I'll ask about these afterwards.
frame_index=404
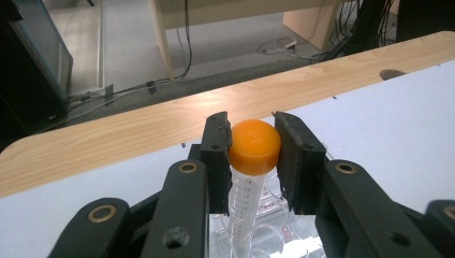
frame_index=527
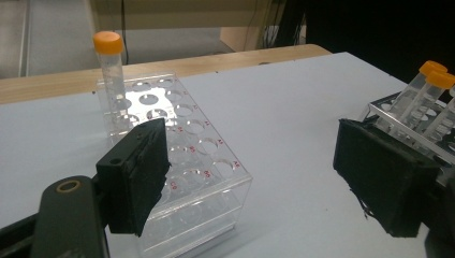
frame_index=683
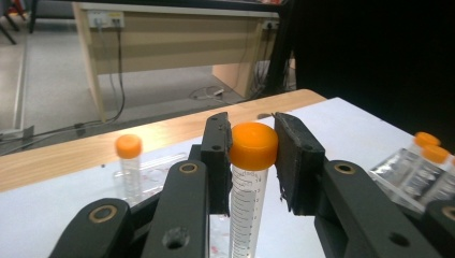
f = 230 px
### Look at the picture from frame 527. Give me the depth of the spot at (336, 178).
It's roughly 273 mm from the lens.

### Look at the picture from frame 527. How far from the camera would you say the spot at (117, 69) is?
Somewhere near 197 mm.

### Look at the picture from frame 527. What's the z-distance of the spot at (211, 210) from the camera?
Roughly 183 mm.

